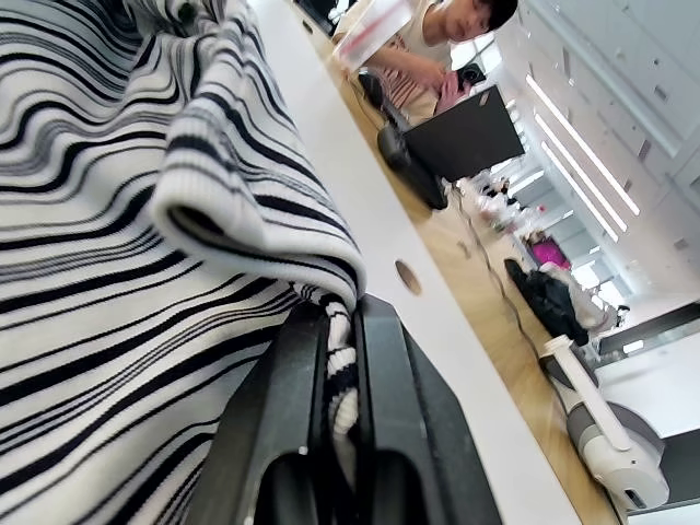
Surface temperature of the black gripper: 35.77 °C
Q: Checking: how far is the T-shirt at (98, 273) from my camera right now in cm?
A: 9.5
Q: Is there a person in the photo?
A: Yes, there is a person near the top.
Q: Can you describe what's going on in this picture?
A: A black gripper is pinching part of a striped, ribbed garment on a white surface. Beyond it, a person sits near a dark laptop or screen, and a long wood-toned table holds various items. The view is tilted, showing a bright room with long strip lights on the ceiling.
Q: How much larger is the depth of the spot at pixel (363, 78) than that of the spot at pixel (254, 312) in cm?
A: 68.1
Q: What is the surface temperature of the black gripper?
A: 35.77 °C
